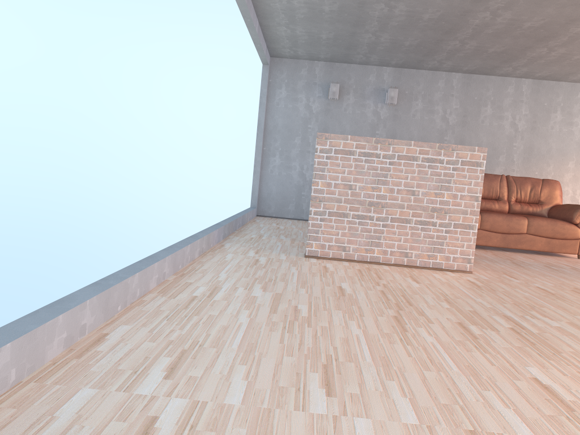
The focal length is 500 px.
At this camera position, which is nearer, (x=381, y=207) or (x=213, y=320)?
(x=213, y=320)

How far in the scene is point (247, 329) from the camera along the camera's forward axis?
217cm

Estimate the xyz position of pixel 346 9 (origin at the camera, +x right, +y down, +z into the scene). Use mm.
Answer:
(594, -2189, 5297)

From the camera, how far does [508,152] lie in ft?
25.3

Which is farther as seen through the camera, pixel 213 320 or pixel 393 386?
pixel 213 320

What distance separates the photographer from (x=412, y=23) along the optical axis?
554 cm

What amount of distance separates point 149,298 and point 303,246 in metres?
2.60

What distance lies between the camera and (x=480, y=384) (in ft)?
5.88

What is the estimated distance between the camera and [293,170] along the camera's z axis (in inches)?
310

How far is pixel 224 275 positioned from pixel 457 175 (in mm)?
2164

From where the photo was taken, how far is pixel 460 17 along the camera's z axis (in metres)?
5.20

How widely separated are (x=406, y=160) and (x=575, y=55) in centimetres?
356

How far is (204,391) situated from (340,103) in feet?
22.0

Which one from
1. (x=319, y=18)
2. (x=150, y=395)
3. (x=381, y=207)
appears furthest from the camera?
(x=319, y=18)

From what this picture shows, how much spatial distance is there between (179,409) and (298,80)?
6.90 m

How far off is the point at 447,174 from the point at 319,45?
339 cm

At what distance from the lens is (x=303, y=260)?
4125 millimetres

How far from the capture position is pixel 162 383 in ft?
5.10

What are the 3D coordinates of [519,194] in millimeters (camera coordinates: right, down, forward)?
(3067, -307, 6725)

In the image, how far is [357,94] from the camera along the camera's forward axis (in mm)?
7734

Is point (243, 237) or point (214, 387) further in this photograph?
point (243, 237)

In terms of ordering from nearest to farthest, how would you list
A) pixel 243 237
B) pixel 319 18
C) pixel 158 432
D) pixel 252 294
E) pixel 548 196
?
pixel 158 432 → pixel 252 294 → pixel 243 237 → pixel 319 18 → pixel 548 196

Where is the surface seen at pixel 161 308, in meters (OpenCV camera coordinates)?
(-0.60, 0.43, 2.36)
